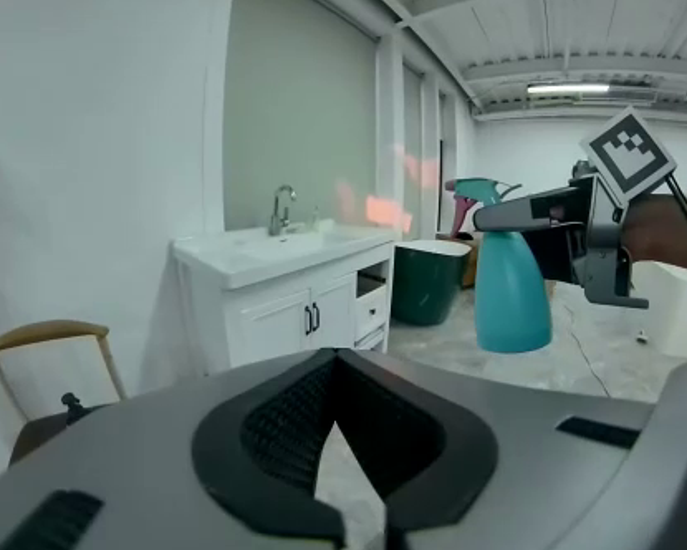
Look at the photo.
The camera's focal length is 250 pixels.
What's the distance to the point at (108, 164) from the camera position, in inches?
25.1 in from the camera.

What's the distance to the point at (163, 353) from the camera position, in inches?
38.6 in from the camera.

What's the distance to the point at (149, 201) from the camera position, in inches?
31.4 in from the camera.

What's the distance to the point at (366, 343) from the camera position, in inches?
54.7 in from the camera.

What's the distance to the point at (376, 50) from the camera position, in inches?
71.1 in from the camera.

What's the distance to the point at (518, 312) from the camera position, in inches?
8.7 in from the camera.

